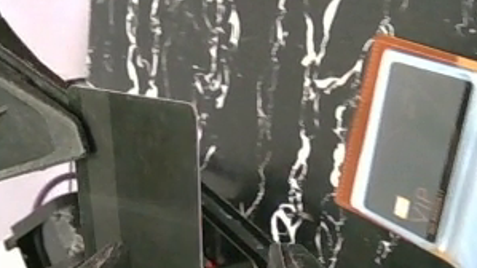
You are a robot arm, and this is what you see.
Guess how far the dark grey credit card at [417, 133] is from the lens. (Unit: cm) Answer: 32.5
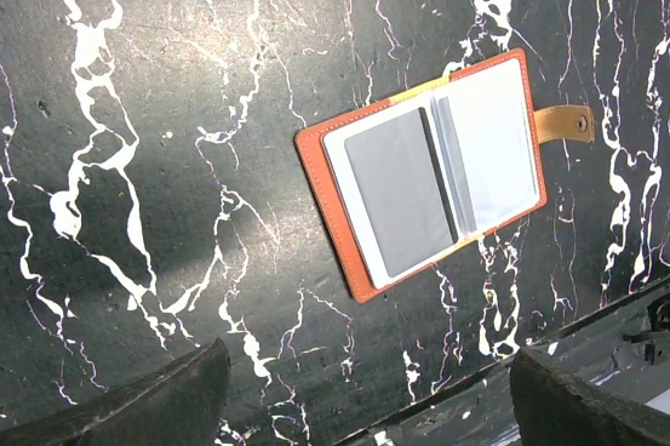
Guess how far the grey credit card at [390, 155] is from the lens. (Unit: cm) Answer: 26.4
